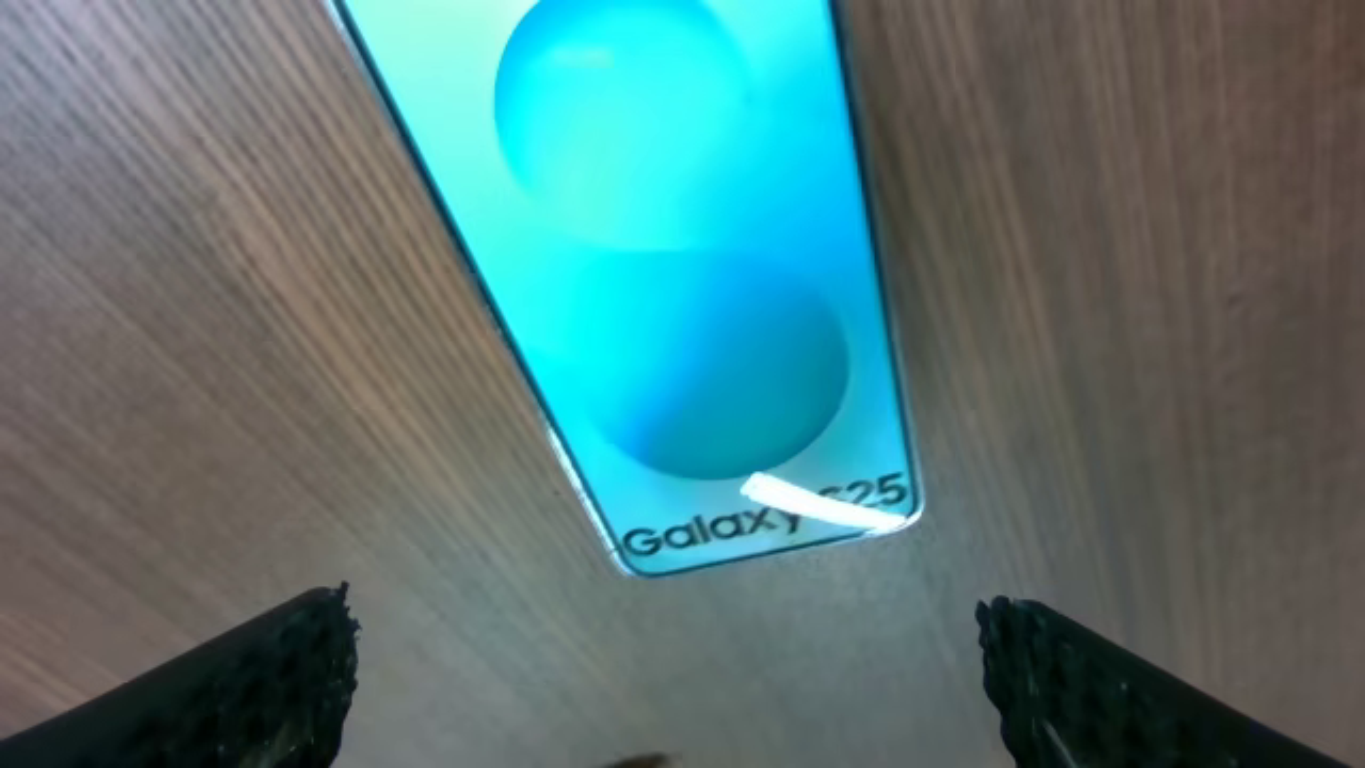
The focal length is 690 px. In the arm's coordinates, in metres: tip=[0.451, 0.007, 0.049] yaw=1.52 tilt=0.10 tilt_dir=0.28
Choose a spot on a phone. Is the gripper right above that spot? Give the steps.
Phone: pixel (628, 126)
Where the gripper would land: (672, 420)
Error right in the picture ≈ -0.007 m
Error up in the picture ≈ 0.057 m
Picture right, in the arm's axes = (cos(yaw), sin(yaw)) = (cos(1.52), sin(1.52)) = (0.051, 0.999)
Picture up, in the arm's axes = (-sin(yaw), cos(yaw)) = (-0.999, 0.051)
Move = error right × picture right + error up × picture up = -0.007 × (0.051, 0.999) + 0.057 × (-0.999, 0.051) = (-0.057, -0.004) m
Goal = tip + move = (0.451, 0.007) + (-0.057, -0.004) = (0.394, 0.003) m
Distance to move = √((-0.057)² + (-0.004)²) = 0.057 m
Lined up (within 0.02 m)? 0.057 ≥ 0.02, so no
